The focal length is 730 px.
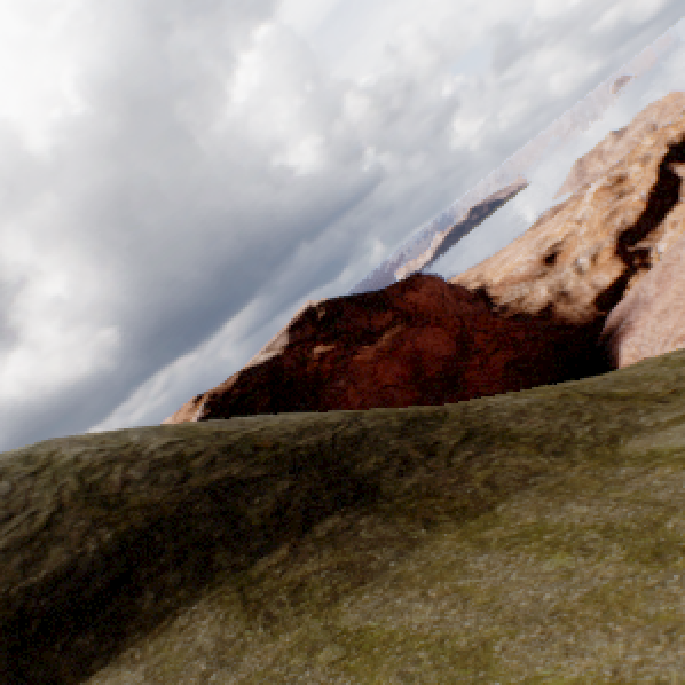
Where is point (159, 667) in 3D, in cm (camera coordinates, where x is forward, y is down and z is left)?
(1013, 466, 262)

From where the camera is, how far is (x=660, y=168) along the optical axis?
46.2 metres

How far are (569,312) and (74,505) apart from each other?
28.0 m

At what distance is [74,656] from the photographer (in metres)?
11.0

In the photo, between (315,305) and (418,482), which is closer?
(418,482)

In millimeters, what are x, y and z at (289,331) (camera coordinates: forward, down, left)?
(30406, -357, 2216)

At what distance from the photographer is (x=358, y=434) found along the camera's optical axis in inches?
622

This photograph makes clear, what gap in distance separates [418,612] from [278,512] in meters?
4.32

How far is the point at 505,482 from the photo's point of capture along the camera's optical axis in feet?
42.1

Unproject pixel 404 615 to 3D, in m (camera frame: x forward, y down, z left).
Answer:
(9.45, 3.62, -0.80)

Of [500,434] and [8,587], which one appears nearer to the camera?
[8,587]

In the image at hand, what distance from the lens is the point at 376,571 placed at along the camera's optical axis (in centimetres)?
1098

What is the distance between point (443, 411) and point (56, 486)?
8664 millimetres

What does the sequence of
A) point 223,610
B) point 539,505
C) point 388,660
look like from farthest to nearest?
point 539,505
point 223,610
point 388,660

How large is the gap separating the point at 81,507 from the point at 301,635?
20.7ft

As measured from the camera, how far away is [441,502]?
12576mm

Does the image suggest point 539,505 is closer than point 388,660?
No

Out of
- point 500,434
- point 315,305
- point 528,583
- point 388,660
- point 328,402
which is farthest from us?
point 315,305

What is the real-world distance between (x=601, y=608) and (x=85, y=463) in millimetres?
11701

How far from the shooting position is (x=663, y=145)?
49.4 meters

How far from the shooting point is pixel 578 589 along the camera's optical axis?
8448mm

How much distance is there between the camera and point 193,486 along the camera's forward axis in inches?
557

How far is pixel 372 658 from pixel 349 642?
0.64 metres
